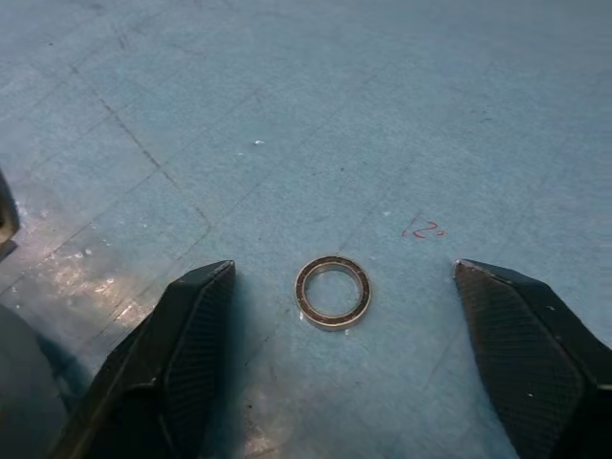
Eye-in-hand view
### If you measured straight from the blue table cover at (402, 106) to the point at (351, 150) with a ruler, what would you get?
(A) 0.016 m (B) 0.031 m
(B) 0.031 m

### farther from camera: the small red scribble at (430, 227) or the point at (136, 96)?
(A) the point at (136, 96) (B) the small red scribble at (430, 227)
(A) the point at (136, 96)

### camera to the point at (477, 204) longer than camera to the point at (274, 85)?
(A) No (B) Yes
(A) No

### Identify whichever of the blue table cover at (402, 106) and the point at (283, 386) lies farther from the camera.
(A) the point at (283, 386) (B) the blue table cover at (402, 106)
(B) the blue table cover at (402, 106)

